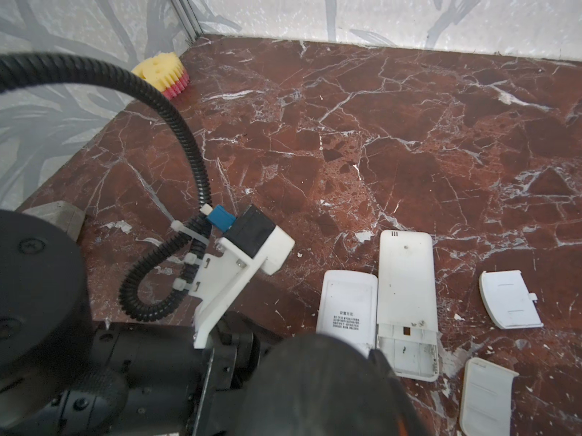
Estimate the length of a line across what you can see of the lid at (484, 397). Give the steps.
Real size ≈ 3.7 cm
Opposite edges: (462, 395), (510, 401)
Apparent size = √((510 − 462)² + (401 − 395)²) = 48 px
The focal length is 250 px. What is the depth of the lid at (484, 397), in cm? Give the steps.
Depth = focal length × real size ÷ apparent size = 250 × 3.7 ÷ 48 = 19.3 cm
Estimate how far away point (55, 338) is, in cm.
7.9
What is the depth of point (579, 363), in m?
0.20
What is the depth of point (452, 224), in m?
0.28
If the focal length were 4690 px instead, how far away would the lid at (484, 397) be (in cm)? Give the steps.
Depth = focal length × real size ÷ apparent size = 4690 × 3.7 ÷ 48 = 361.5 cm
